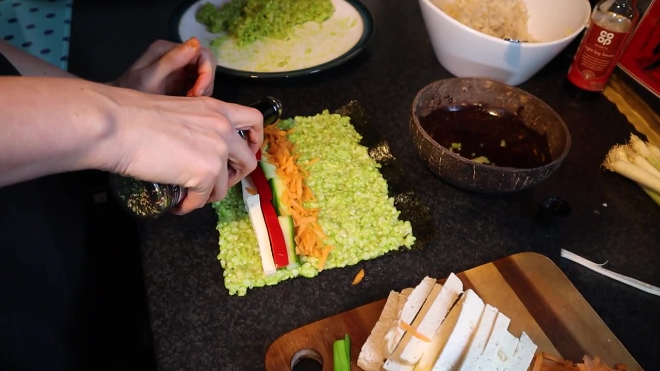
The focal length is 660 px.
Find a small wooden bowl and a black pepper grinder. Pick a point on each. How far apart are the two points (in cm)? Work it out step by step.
Small wooden bowl: at (492, 99), depth ≈ 65.2 cm
Black pepper grinder: at (172, 192), depth ≈ 48.4 cm
Gap in the image plane ≈ 28.8 cm
Depth gap = 65.2 - 48.4 = 16.8 cm
Distance = √(gap in the image plane² + depth gap²) = √(28.8² + 16.8²) = 33.3 cm
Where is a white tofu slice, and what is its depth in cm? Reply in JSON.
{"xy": [258, 226], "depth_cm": 57.0}
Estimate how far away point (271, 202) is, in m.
0.593
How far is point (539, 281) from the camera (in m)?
0.563
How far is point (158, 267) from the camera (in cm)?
56.7
